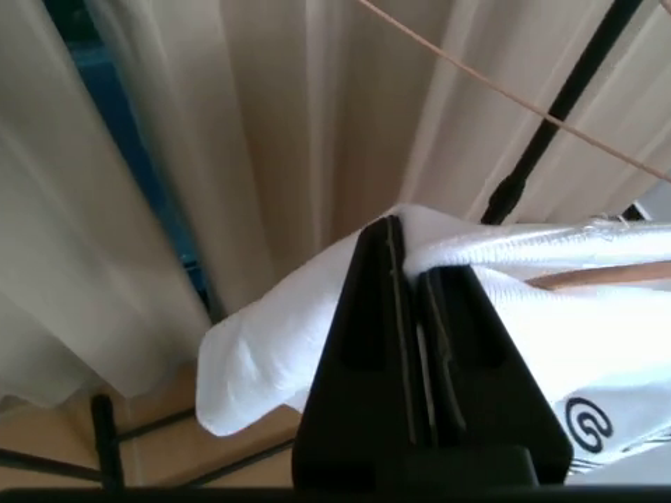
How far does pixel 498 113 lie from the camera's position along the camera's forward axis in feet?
2.40

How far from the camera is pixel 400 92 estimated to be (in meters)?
0.63

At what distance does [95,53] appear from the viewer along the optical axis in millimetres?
485

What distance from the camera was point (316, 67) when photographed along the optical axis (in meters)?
0.57

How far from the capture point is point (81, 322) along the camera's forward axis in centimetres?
87.4

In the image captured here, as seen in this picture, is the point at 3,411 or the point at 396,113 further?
the point at 3,411

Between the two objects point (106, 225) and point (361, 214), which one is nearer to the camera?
point (106, 225)

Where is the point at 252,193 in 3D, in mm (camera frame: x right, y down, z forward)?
(-134, -95, 750)

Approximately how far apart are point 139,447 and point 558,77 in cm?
123.4

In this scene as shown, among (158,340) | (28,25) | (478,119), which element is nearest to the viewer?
(28,25)

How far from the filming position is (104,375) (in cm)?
105.2

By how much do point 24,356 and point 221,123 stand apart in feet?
2.27

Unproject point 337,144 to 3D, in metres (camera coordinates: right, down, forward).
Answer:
(0.005, -0.171, 0.722)

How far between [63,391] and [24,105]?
2.916 ft

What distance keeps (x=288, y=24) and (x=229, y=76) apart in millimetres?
92

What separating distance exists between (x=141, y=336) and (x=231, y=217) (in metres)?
0.46

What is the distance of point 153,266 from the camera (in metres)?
0.77

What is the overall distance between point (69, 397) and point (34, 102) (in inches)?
37.38

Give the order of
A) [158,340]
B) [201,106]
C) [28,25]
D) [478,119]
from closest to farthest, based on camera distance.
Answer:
[28,25]
[201,106]
[478,119]
[158,340]

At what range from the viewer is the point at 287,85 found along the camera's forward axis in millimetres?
567

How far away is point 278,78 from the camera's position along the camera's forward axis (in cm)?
55.4

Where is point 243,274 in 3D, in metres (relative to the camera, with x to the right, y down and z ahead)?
(-0.177, 0.045, 0.904)
